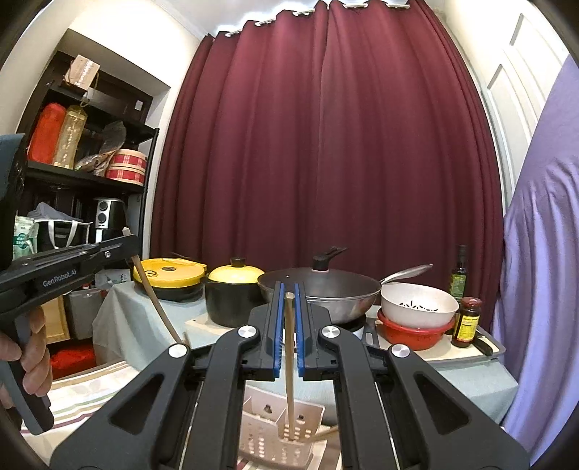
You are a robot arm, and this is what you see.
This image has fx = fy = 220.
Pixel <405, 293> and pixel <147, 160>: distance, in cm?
Roughly 133.8 cm in a straight line.

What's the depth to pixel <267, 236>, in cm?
I'd say 101.7 cm.

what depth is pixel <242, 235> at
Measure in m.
Approximately 1.079 m.

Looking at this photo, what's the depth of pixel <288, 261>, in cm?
It's 99.6 cm away.

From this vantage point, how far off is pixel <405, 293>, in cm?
Approximately 59.1 cm.

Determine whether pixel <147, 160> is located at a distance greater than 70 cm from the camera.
yes

